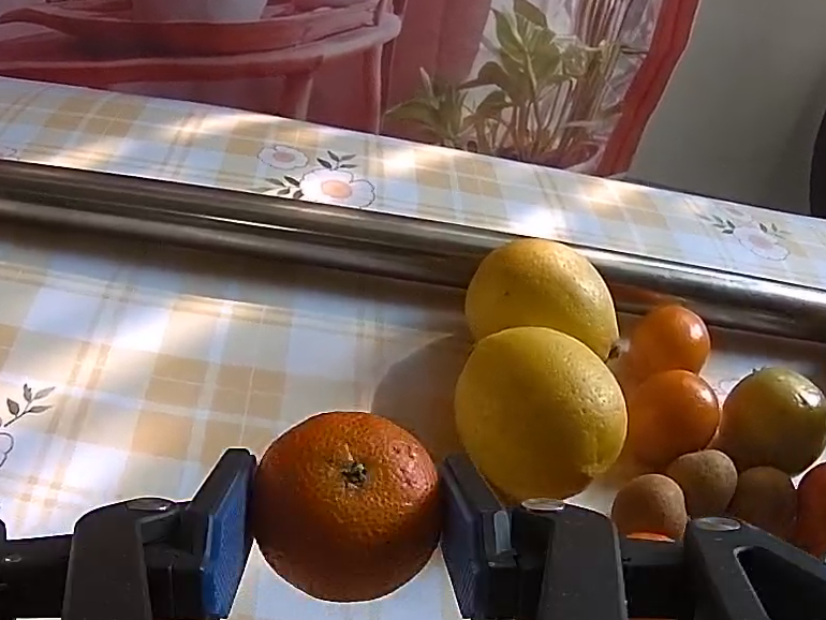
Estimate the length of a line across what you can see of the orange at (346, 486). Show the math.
True span ≈ 3.4 cm
Edges: (346, 411), (346, 602)
Apparent span = 602 - 411 = 191 px
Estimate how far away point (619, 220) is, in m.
0.450
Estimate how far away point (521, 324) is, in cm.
29.7
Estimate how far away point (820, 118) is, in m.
1.412
